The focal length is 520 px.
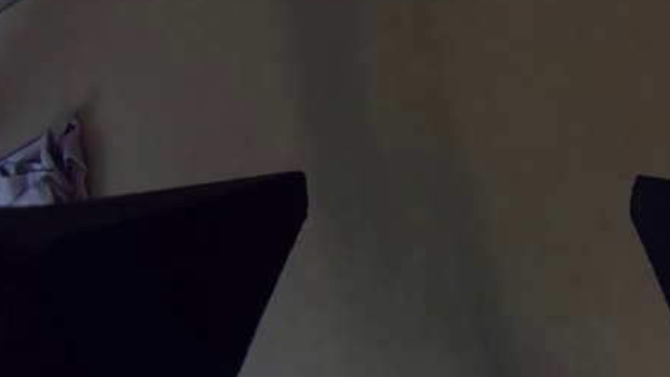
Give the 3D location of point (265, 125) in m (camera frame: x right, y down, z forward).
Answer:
(-0.054, -0.047, 0.399)

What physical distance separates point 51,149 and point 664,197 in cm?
54.5

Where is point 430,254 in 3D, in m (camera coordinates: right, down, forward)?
(0.062, 0.046, 0.346)

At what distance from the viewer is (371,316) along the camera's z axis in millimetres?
361

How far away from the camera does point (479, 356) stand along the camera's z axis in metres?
0.332

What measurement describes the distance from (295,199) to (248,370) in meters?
0.329

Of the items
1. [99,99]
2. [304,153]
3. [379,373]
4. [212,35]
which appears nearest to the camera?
[379,373]

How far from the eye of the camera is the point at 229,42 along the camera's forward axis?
0.417 m

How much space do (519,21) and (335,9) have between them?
141mm

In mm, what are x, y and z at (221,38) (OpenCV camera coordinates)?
(-100, -121, 420)

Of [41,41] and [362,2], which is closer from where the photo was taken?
[362,2]

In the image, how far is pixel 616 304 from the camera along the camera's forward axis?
0.980 feet

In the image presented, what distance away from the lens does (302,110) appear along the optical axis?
15.21 inches

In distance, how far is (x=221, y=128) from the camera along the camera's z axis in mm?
414

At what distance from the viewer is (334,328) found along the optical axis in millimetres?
371

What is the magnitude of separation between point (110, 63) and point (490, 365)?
425 mm

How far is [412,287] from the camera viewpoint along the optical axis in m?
0.350

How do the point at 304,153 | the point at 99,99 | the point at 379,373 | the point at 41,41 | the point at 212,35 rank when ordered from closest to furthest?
1. the point at 379,373
2. the point at 304,153
3. the point at 212,35
4. the point at 99,99
5. the point at 41,41

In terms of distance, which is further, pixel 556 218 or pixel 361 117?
pixel 361 117

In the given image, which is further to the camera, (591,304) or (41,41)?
(41,41)

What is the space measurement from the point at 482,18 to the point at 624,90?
112mm

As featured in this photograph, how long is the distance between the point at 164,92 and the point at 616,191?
37.2cm

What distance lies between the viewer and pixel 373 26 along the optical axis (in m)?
0.369
